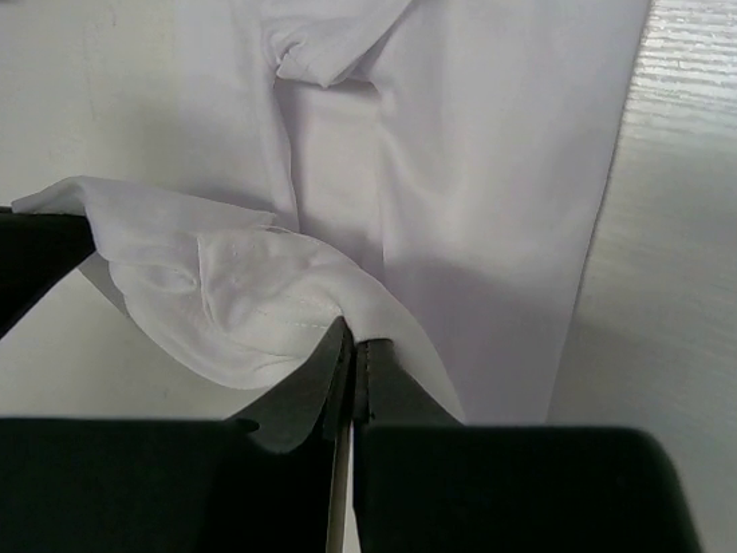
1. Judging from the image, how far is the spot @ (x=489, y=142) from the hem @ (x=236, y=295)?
approximately 4.6 inches
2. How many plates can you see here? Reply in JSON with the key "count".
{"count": 0}
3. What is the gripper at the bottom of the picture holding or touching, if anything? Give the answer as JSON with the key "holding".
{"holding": "white fabric"}
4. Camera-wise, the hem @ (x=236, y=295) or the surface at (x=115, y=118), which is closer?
the hem @ (x=236, y=295)
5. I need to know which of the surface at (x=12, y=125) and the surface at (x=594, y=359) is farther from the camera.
the surface at (x=12, y=125)
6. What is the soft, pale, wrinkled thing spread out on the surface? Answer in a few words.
A piece of white fabric
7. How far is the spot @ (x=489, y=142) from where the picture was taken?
approximately 8.3 inches
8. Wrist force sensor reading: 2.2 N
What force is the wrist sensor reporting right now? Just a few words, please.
2.2 N
